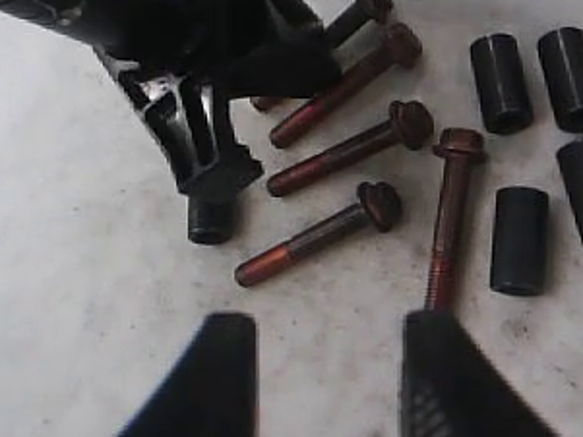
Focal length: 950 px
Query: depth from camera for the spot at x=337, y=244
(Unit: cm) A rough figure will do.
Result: 37
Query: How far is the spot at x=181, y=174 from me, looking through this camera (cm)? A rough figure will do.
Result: 30
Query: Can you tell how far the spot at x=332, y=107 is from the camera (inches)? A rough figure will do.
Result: 15
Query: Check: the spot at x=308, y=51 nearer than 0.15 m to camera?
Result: No.
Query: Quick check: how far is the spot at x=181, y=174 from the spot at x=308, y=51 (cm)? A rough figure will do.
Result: 8
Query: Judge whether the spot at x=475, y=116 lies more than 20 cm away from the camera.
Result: Yes.
